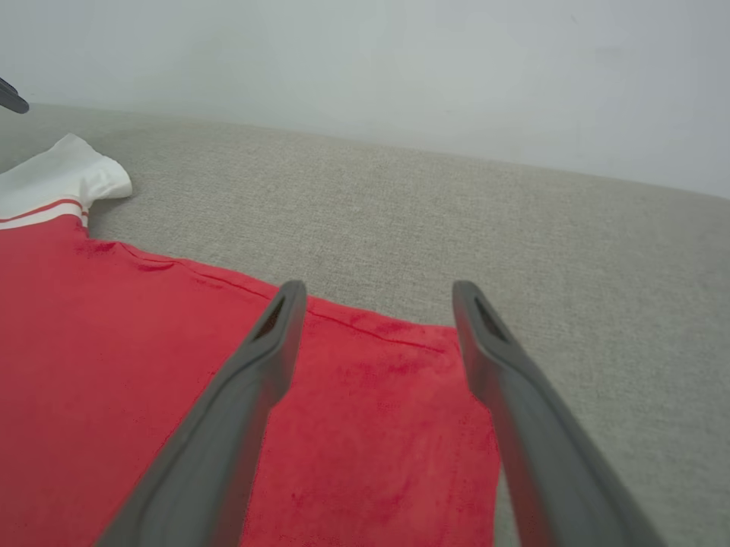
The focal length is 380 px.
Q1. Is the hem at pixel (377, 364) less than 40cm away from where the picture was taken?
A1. yes

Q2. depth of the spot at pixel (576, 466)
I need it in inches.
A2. Maybe 2.3in.

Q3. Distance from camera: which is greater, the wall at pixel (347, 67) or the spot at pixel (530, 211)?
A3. The wall at pixel (347, 67) is deeper.

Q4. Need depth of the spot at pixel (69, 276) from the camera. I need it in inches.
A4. That's 9.0in.

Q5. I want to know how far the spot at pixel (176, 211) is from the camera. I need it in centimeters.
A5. That's 27.7cm.

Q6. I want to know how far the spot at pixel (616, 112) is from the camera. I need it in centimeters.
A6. It's roughly 42.3cm from the lens.

